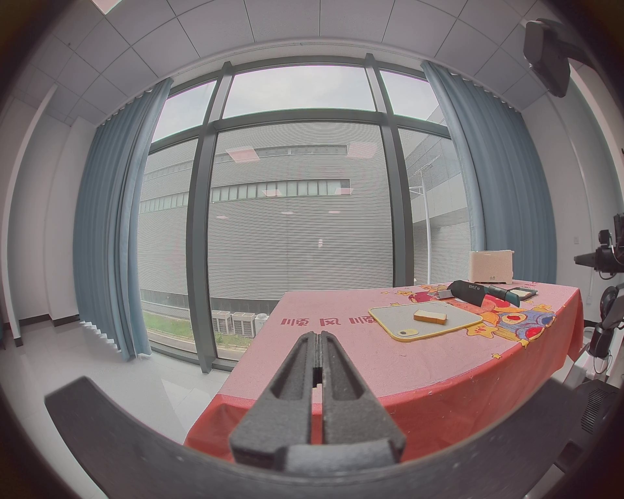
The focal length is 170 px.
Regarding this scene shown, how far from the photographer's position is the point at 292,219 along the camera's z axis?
1175 mm

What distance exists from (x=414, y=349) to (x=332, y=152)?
1.299 metres

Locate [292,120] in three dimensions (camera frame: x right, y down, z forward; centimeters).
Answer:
(-15.8, -102.4, 113.9)

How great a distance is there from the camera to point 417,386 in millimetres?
156

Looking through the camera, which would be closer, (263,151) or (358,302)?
(358,302)

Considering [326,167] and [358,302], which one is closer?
[358,302]

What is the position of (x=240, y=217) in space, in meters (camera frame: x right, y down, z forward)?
(-0.522, -0.239, 1.183)

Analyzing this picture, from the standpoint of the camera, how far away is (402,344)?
0.865ft

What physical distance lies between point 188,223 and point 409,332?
134.0 centimetres

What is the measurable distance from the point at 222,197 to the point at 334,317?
1.221 metres

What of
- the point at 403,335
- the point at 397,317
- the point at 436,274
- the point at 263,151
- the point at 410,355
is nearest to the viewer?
the point at 410,355

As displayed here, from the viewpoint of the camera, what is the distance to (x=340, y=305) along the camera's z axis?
0.518 metres

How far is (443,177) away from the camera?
104.4cm

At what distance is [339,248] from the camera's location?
1.170 m

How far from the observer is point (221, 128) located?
114.5 centimetres

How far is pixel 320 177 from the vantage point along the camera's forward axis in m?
1.172

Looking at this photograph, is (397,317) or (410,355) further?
(397,317)

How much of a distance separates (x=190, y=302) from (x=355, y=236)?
4.146 ft

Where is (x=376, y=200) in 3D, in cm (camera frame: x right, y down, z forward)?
(47.3, -35.9, 117.0)

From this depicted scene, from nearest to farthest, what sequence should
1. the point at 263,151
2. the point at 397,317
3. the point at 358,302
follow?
the point at 397,317 → the point at 358,302 → the point at 263,151

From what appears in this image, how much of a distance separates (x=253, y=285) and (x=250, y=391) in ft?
3.526

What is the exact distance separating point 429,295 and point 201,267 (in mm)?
1380

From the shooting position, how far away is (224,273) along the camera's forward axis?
1.186 metres
